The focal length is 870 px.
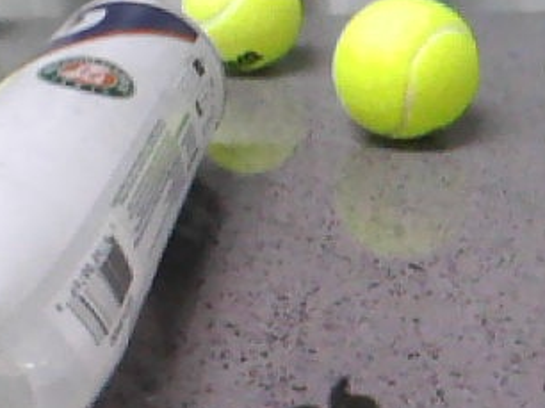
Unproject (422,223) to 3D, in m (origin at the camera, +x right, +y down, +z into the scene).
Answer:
(0.059, 0.008, 0.338)

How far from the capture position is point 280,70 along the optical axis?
1.697 feet

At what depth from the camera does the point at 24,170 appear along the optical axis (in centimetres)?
22.4

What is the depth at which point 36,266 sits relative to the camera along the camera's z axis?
20.3cm

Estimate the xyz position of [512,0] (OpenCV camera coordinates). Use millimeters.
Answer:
(175, -148, 639)

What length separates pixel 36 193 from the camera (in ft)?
0.716

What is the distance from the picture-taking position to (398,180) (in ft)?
1.227

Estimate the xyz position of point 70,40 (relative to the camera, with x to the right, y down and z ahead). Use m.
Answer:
(-0.070, -0.057, 0.310)

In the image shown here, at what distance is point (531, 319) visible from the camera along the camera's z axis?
278 millimetres

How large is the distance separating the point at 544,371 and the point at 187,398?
104 millimetres

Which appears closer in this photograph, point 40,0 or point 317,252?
point 317,252

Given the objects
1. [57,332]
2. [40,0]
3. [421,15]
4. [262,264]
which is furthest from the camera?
[40,0]

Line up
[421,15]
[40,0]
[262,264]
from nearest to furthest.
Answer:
[262,264]
[421,15]
[40,0]

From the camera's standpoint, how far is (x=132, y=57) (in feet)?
0.981

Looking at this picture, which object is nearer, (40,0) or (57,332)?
(57,332)

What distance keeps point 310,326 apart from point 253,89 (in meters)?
0.232

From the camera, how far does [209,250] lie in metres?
0.325

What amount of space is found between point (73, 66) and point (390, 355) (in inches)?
5.29

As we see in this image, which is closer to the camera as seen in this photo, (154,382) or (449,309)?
(154,382)

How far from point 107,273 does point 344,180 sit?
171mm

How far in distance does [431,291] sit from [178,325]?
8.6 centimetres

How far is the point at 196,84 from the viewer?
320mm

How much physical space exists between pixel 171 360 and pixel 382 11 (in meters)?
0.199
